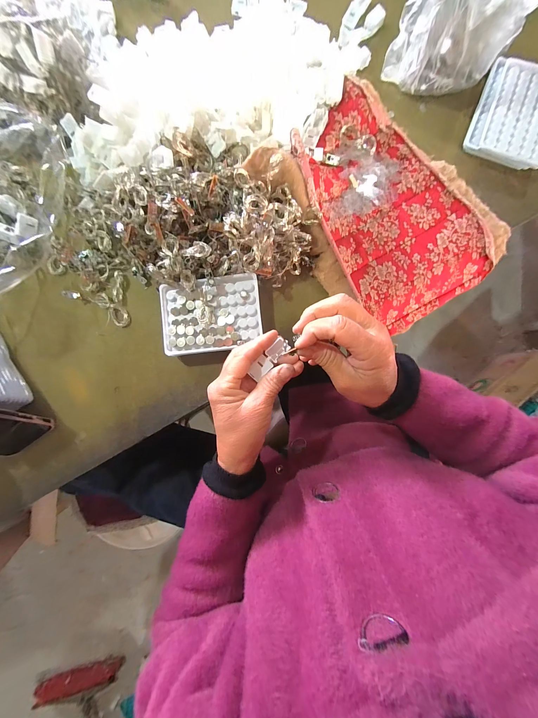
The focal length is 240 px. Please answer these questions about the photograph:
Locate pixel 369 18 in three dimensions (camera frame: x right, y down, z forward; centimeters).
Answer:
(14.3, -48.5, 34.6)

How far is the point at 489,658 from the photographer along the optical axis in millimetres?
118

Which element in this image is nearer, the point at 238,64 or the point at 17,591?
the point at 238,64

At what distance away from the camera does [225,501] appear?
0.833ft

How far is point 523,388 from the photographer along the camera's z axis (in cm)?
79.0

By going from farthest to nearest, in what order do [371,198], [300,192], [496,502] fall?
[371,198] → [300,192] → [496,502]

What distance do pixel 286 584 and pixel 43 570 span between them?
1.456m

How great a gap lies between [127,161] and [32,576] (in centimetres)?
161.1

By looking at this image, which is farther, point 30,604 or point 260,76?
point 30,604

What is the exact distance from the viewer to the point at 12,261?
1.074 ft

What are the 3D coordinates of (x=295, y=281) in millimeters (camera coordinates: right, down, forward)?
(37, -111, 345)

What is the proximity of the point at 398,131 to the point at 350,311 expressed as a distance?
0.305 metres

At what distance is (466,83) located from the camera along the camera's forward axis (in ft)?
1.073

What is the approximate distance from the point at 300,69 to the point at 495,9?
0.213 meters

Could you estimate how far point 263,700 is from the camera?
0.154 metres

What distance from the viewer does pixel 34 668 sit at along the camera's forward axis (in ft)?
3.349

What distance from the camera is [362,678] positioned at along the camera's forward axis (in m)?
0.133

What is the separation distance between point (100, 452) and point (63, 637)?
1.418 metres

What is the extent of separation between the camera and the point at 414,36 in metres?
0.306

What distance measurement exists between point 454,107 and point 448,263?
0.233m

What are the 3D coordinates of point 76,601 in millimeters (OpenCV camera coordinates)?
(-835, 1051, 1052)

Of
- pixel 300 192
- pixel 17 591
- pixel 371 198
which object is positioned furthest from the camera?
pixel 17 591

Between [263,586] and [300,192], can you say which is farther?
[300,192]
